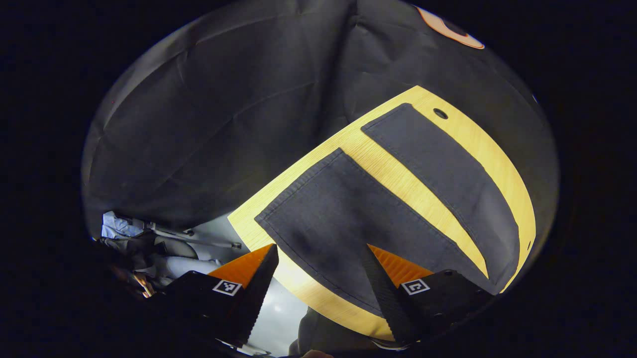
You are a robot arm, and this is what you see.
From the viewpoint of this photo, the desk at (x=378, y=164) is 30 cm away.
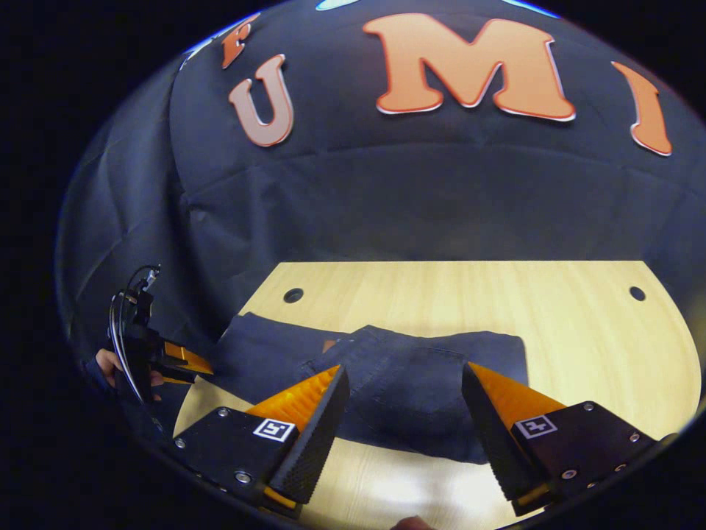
From the viewpoint of this photo, the spot at pixel (x=584, y=235) is 32 cm away.
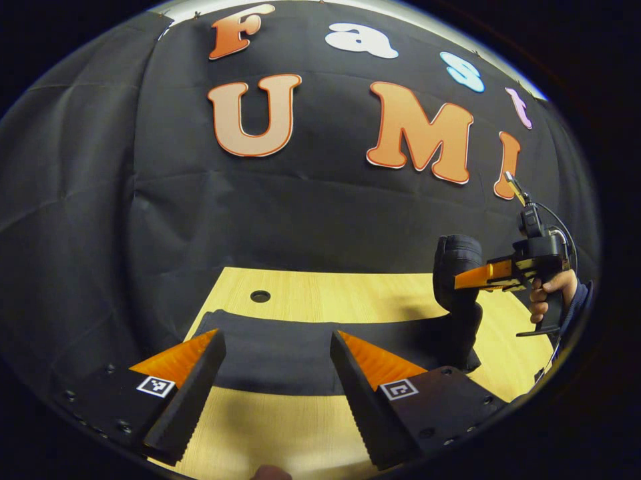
From the viewpoint of this photo, the spot at pixel (x=190, y=256) is 71 cm away.
